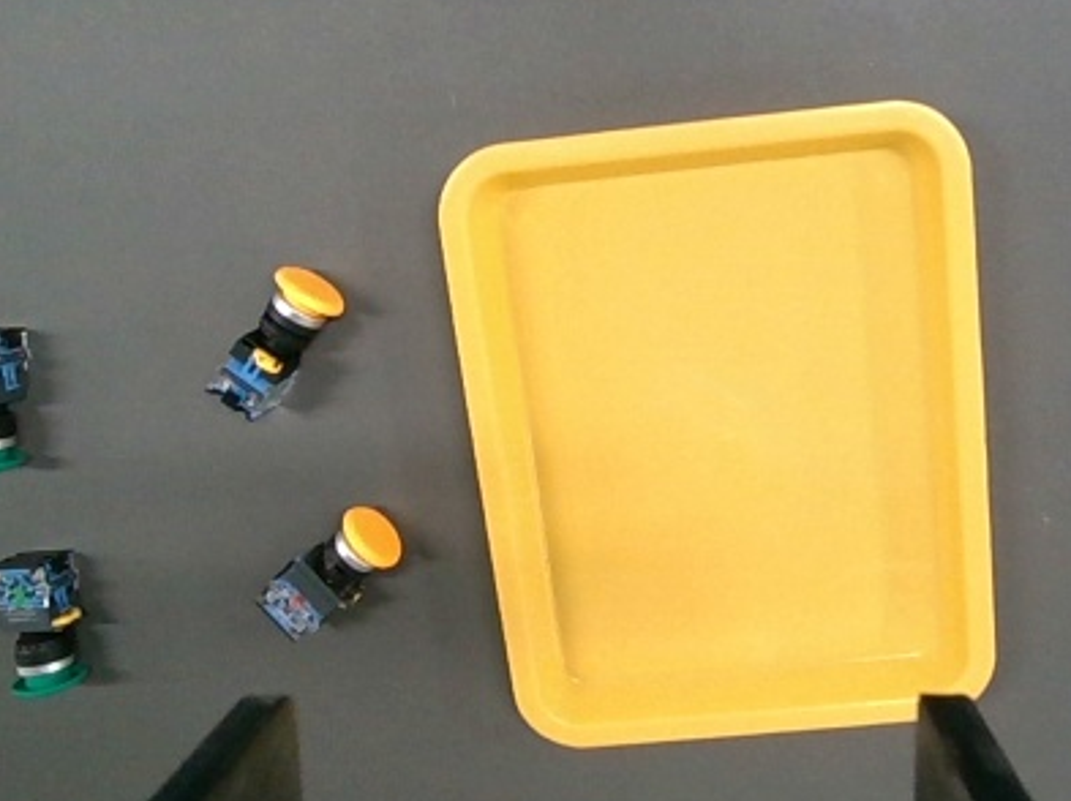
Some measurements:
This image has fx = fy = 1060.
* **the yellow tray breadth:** 268 mm
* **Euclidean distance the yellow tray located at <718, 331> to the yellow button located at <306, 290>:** 215 mm
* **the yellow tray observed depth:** 564 mm
